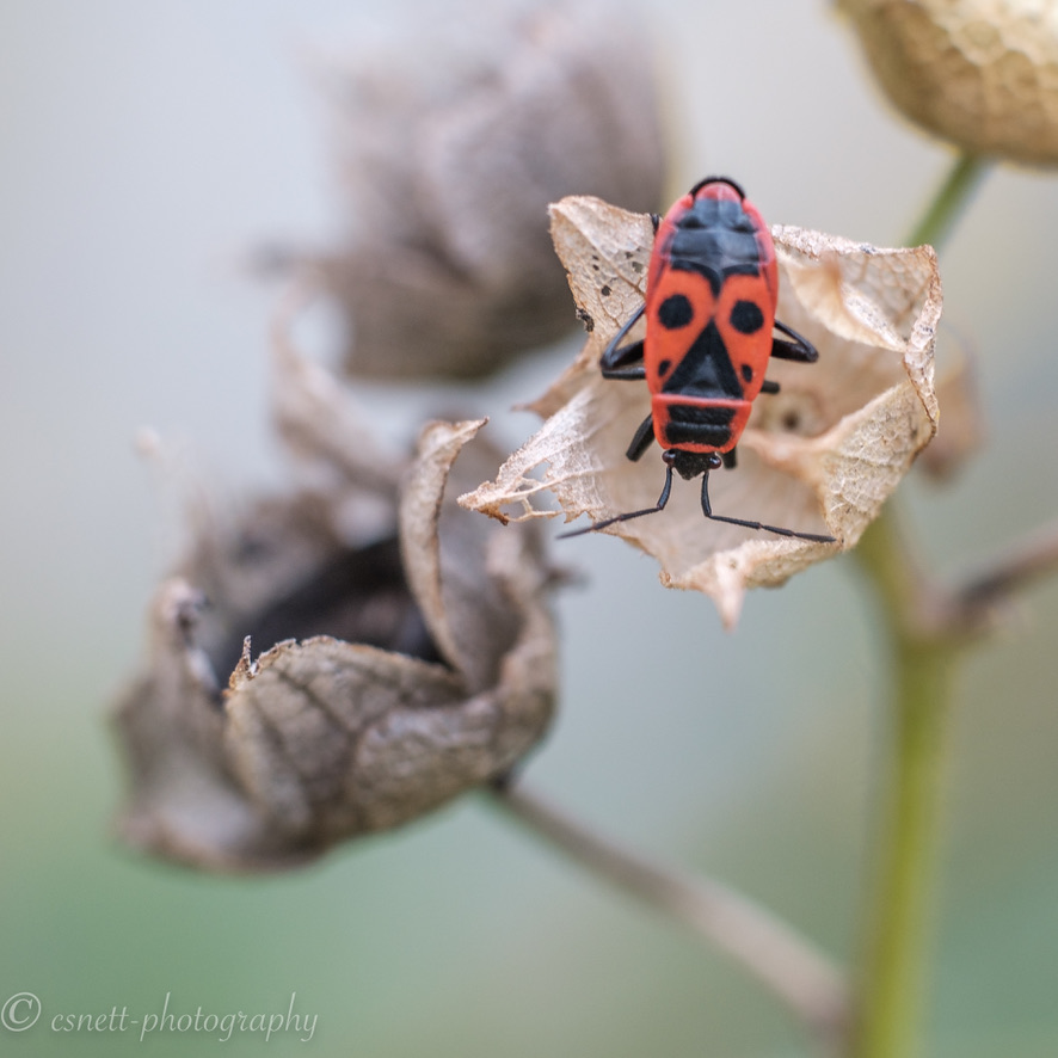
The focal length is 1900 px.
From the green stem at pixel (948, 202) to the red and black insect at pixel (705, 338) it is 1.4 centimeters.
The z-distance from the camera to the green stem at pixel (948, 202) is 6.4 centimeters.
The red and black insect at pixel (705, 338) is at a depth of 5.5 centimeters.
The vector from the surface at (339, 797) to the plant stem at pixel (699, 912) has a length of 1.6 centimeters.
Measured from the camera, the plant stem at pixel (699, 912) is 7.4 centimeters away.
